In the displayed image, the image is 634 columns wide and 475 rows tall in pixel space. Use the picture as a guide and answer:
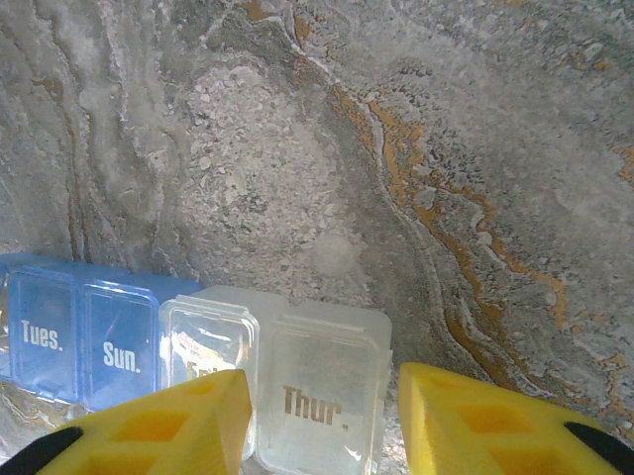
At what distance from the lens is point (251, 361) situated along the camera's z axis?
0.09 m

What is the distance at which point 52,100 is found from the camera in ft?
0.44

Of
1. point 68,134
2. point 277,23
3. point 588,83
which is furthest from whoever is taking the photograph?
point 68,134

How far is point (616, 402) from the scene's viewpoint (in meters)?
0.09

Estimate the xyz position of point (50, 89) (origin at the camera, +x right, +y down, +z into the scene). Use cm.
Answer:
(-9.3, -5.2, 13.3)

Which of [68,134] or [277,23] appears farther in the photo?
[68,134]

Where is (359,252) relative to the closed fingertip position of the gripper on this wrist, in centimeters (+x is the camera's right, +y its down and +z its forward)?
(1.0, -3.1, 1.1)

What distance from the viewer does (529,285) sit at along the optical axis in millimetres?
91

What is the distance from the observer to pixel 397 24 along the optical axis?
9.4 cm

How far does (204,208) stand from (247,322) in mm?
43

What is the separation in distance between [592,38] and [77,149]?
0.15m

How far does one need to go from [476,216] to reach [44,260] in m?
0.14

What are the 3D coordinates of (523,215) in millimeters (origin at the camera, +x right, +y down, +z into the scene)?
(48, -5, 90)

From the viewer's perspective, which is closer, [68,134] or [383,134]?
[383,134]

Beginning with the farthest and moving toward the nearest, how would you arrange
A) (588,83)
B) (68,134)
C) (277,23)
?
1. (68,134)
2. (277,23)
3. (588,83)

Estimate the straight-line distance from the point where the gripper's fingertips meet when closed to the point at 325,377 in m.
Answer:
0.007

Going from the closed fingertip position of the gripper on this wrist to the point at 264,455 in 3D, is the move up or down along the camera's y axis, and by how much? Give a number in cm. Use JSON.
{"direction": "down", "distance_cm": 1.9}

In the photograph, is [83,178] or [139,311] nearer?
[139,311]

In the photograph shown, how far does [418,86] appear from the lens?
9.4 centimetres

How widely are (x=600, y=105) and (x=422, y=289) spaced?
2.24 inches

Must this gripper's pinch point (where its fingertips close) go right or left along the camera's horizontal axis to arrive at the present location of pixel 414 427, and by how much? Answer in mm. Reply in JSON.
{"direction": "right", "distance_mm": 19}

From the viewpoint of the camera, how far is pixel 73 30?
0.416 ft

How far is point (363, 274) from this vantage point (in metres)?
0.10

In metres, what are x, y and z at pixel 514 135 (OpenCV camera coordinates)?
(0.045, -0.024, 0.089)

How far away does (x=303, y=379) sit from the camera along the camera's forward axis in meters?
0.09

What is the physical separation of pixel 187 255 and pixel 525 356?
99 mm

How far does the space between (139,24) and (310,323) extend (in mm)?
105
